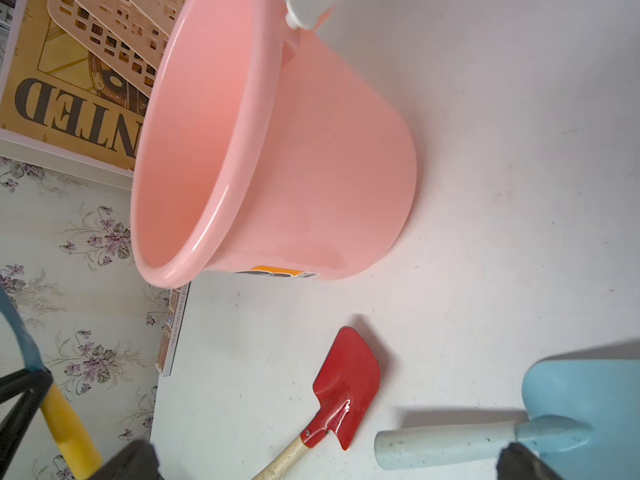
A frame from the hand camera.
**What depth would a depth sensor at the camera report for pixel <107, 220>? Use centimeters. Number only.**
72.2

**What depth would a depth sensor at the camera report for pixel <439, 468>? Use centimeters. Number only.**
25.1

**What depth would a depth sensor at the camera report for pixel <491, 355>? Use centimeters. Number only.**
24.0

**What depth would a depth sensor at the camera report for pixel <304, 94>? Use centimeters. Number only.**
20.8

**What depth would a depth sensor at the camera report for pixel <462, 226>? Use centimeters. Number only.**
27.4

